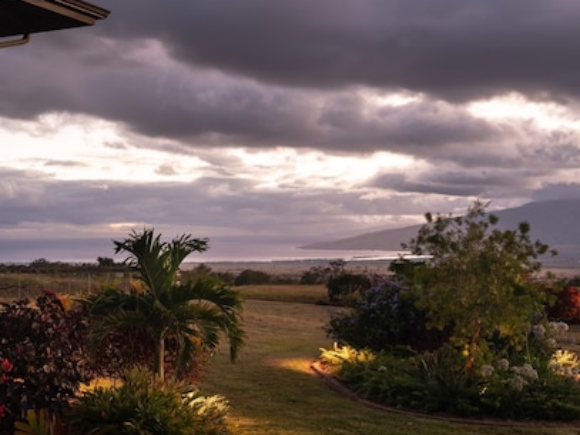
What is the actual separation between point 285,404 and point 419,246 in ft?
10.8

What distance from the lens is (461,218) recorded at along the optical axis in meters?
11.2

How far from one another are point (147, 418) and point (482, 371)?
534 cm

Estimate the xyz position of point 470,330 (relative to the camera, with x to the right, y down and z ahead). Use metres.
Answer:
(2.68, 1.68, 10.79)

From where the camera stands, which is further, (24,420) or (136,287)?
(136,287)

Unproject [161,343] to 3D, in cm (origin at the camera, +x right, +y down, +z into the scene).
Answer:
(-158, 154, 860)

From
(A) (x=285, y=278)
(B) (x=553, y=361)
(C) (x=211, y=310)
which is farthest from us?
(A) (x=285, y=278)

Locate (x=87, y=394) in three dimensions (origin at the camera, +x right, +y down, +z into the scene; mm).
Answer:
(-2175, 1904, 7445)

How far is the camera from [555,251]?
420 inches

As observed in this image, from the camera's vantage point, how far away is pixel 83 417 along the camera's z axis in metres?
7.06

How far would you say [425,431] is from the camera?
900 centimetres

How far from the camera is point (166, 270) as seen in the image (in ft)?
28.2

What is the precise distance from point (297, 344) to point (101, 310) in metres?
9.50

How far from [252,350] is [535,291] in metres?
7.13

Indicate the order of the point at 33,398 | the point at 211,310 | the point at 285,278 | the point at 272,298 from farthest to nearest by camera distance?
the point at 285,278 > the point at 272,298 > the point at 211,310 > the point at 33,398

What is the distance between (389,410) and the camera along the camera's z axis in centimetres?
1022

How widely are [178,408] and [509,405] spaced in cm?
499

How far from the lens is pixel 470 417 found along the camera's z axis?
9.87m

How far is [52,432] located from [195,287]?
9.46 feet

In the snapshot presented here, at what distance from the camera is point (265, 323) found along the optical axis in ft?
71.8

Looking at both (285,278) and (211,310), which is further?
(285,278)

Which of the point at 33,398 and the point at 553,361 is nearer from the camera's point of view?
the point at 33,398

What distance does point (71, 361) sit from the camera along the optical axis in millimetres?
7043
